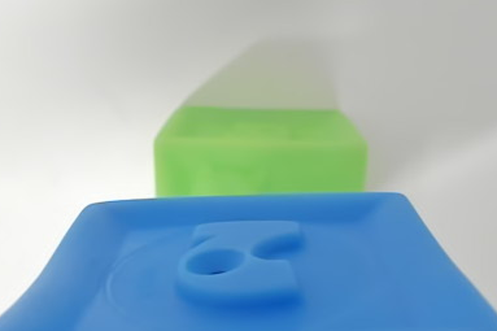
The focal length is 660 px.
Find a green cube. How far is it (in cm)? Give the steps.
Location: (214, 151)
Endpoints: (155, 151), (366, 151)
Size in pixels = 366 - 155 = 211 px
Real size ≈ 5.3 cm
Distance = focal length · real size / size in pixels = 660 · 5.3 / 211 = 16.6 cm
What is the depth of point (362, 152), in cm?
16.6
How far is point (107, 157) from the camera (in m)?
0.22
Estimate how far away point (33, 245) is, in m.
0.23
